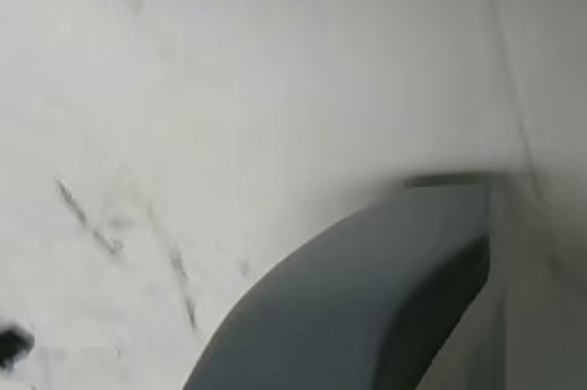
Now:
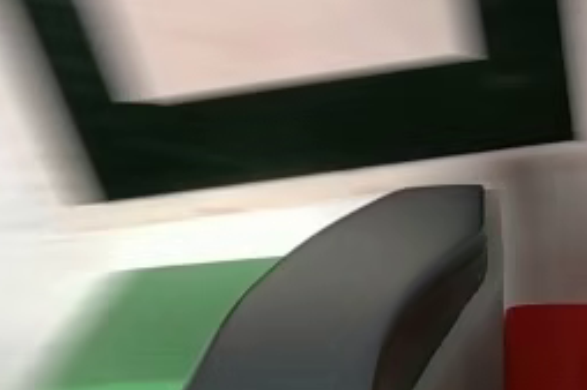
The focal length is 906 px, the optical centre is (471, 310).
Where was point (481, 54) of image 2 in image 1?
out of view
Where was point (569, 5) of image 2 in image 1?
out of view
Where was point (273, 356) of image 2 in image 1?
on the gripper
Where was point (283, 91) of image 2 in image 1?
out of view
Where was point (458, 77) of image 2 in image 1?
out of view
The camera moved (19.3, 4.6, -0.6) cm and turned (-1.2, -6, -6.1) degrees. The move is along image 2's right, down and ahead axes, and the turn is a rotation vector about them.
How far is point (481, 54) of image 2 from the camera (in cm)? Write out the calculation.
In image 1: out of view, so can't triangulate
Estimated depth ~ 14.1 cm
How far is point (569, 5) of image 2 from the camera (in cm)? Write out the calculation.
In image 1: out of view, so can't triangulate
Estimated depth ~ 13.6 cm
